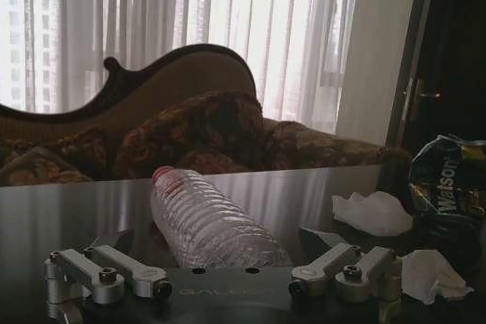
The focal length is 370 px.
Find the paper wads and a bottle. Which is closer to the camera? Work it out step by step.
Paper wads: at (374, 213), depth ≈ 37.7 cm
Bottle: at (206, 224), depth ≈ 24.4 cm
Compare the depths: 24.4 < 37.7
Answer: bottle
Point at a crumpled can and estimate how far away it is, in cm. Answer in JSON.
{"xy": [443, 180], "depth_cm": 43.6}
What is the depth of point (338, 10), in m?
2.951
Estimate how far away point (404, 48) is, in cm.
204.7
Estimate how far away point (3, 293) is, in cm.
23.8
